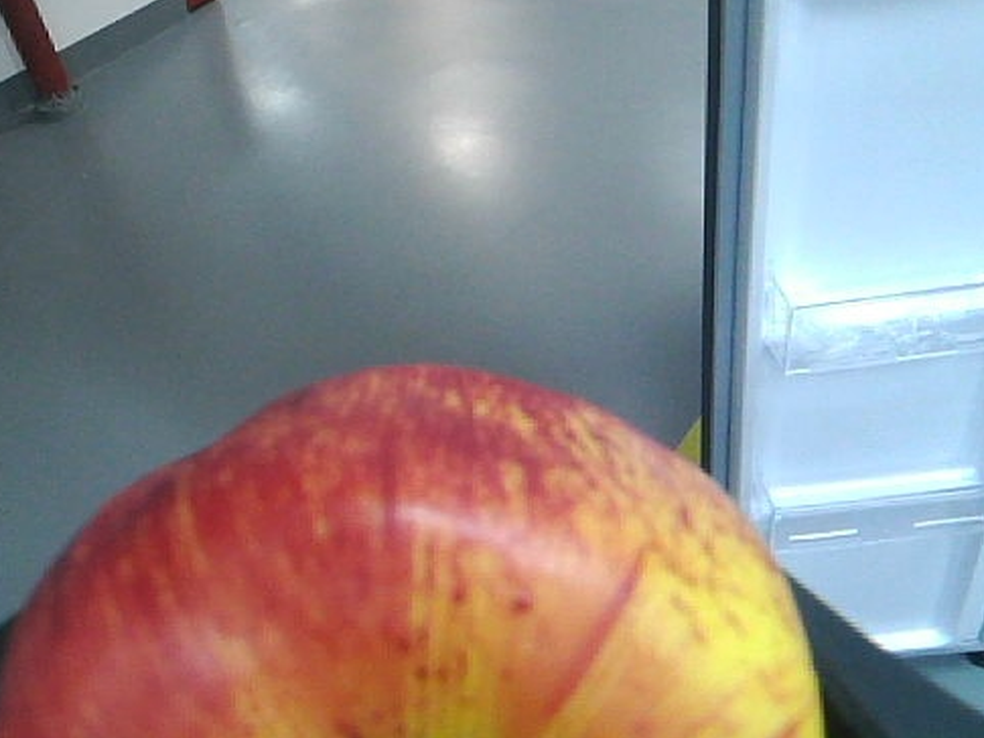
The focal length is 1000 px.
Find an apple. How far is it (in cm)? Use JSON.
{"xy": [433, 621], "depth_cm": 7.1}
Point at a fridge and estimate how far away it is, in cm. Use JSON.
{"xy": [897, 428], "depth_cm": 110.8}
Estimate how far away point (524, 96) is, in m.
3.033
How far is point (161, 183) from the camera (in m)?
3.001
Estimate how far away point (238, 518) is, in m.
0.075
